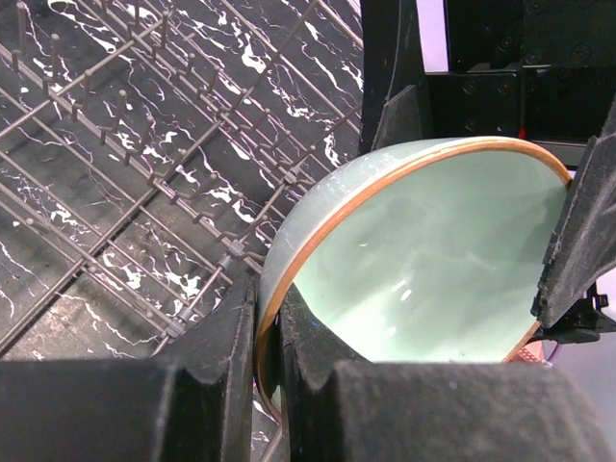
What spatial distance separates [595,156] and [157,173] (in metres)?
0.35

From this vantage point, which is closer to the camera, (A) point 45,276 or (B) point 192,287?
(A) point 45,276

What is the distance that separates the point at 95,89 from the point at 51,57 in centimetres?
4.6

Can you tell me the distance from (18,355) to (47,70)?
25.5 centimetres

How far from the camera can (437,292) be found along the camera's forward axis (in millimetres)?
170

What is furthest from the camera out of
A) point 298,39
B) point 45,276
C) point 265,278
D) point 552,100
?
point 298,39

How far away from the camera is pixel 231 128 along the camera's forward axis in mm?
455

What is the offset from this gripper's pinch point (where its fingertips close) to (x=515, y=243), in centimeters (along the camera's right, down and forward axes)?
(8.8, -1.5, 0.4)

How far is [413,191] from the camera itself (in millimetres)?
144

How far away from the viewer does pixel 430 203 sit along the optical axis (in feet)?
0.49

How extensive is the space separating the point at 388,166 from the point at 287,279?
0.04m

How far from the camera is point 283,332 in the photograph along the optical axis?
3.69 inches

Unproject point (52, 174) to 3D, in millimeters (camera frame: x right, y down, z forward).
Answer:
(-221, -49, 340)

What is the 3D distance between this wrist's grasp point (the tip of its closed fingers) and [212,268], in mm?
258

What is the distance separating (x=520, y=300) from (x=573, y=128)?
0.08 m

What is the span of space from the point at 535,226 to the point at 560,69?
0.07m

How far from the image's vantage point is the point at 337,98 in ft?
1.84

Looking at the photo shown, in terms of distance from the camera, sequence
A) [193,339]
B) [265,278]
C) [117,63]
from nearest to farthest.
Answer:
[193,339]
[265,278]
[117,63]

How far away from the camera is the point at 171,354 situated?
0.08 m

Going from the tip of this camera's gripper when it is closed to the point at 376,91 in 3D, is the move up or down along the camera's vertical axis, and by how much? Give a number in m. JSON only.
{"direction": "up", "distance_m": 0.080}

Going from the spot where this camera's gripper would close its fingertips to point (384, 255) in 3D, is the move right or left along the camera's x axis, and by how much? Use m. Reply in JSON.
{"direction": "right", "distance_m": 0.044}

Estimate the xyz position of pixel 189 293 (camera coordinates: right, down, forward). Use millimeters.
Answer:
(-110, 57, 374)

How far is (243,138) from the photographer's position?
0.46 m

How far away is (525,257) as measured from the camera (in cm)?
15.5

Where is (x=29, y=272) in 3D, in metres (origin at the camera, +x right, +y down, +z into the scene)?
(-0.220, 0.033, 0.309)

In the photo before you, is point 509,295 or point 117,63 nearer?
point 509,295

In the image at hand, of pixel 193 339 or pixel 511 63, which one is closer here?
pixel 193 339
